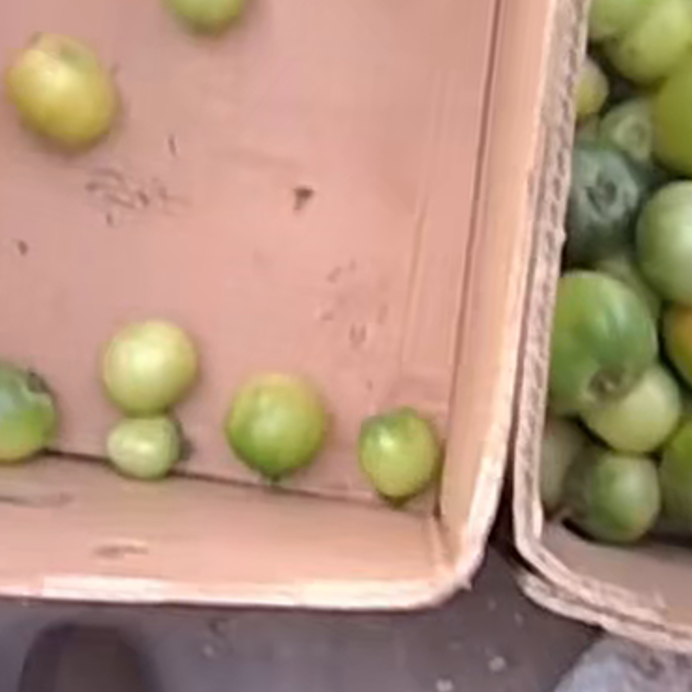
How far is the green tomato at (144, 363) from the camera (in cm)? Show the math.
Opposite edges: (99, 368), (200, 368)
Physical span: about 3.8 cm
Span in the image = 200 - 99 = 101 px
Focal length: about 1410 px
Distance = focal length * physical span / span in the image = 1410 * 3.8 / 101 = 53.0 cm
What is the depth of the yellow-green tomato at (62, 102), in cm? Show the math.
Opposite edges: (62, 37), (62, 154)
Physical span: about 4.6 cm
Span in the image = 154 - 37 = 117 px
Distance = focal length * physical span / span in the image = 1410 * 4.6 / 117 = 55.4 cm
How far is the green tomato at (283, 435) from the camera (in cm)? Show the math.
Opposite edges: (275, 373), (275, 485)
Physical span: about 4.2 cm
Span in the image = 485 - 373 = 112 px
Distance = focal length * physical span / span in the image = 1410 * 4.2 / 112 = 52.9 cm
